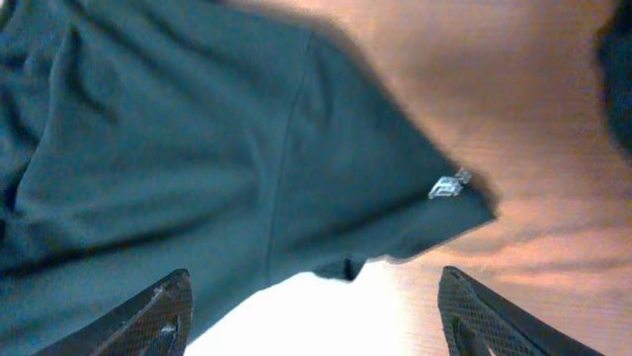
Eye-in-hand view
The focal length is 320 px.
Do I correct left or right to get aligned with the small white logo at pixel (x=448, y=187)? right
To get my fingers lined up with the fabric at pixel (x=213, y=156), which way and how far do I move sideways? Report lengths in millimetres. left 81
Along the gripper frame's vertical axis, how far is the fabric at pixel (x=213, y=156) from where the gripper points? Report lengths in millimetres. down 21
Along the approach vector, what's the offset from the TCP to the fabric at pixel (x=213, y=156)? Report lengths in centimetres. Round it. 17
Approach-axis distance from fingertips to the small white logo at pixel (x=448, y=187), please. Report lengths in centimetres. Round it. 13
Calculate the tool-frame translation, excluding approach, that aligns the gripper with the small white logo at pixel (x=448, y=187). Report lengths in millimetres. right 93; down 28
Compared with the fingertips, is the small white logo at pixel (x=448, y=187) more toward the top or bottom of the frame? top
